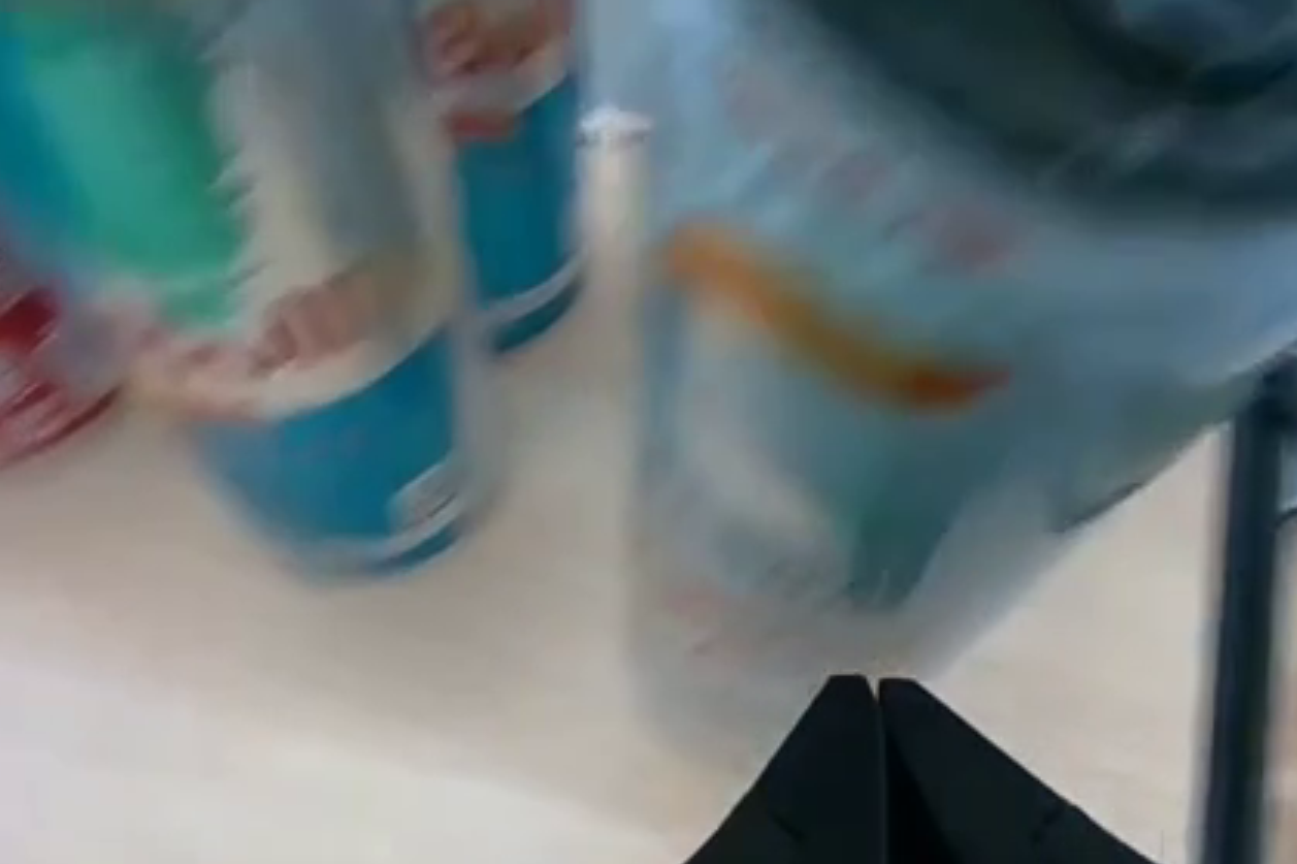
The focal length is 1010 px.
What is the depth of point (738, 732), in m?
0.186
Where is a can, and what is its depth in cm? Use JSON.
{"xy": [233, 113], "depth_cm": 9.4}
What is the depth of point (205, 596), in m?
0.182
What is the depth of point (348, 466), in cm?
15.2
